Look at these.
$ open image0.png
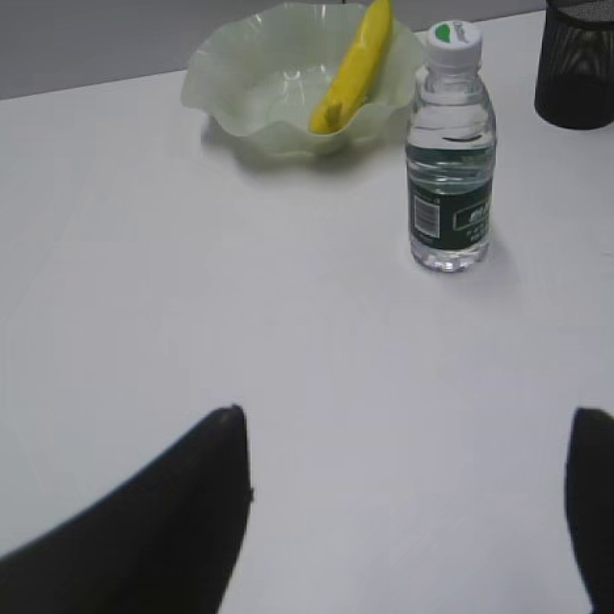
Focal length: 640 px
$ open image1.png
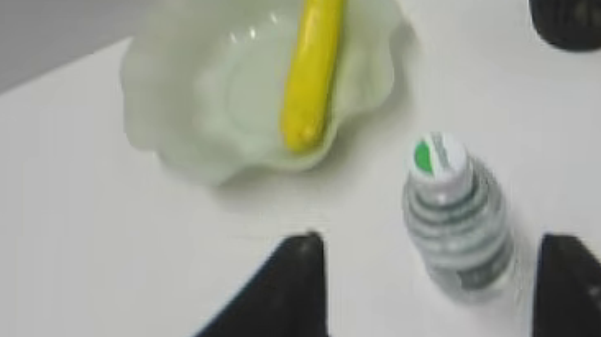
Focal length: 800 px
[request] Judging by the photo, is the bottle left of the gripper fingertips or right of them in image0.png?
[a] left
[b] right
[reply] b
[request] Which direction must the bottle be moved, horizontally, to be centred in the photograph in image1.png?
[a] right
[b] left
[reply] b
